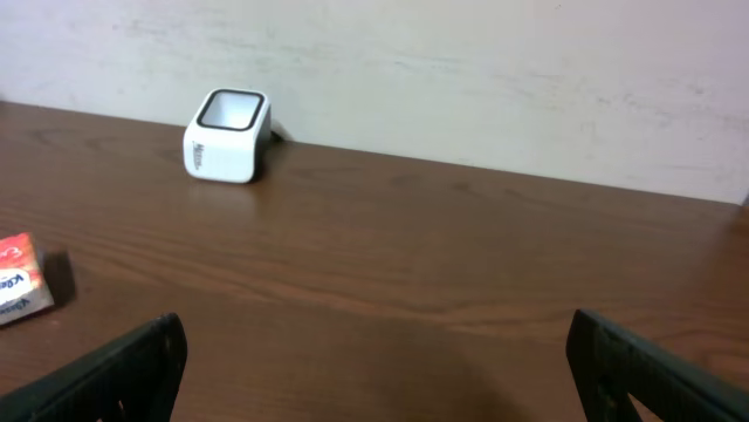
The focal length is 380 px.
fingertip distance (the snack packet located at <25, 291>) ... 299 millimeters
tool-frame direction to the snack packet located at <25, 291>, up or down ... down
